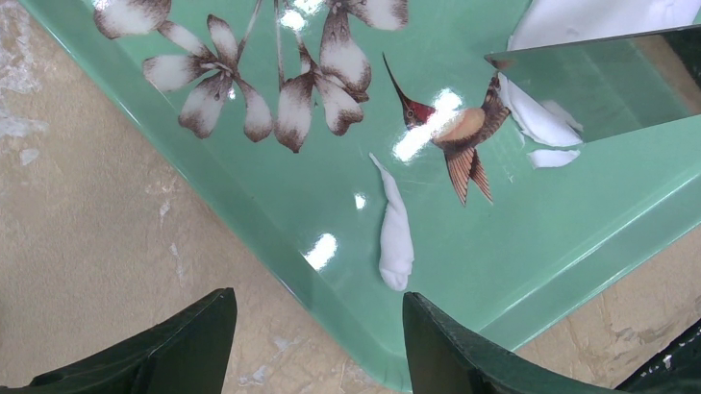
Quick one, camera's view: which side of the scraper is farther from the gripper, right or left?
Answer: Right.
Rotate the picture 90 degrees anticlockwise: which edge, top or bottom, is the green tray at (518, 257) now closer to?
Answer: Top.
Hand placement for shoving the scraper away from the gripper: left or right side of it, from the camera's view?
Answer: Left.
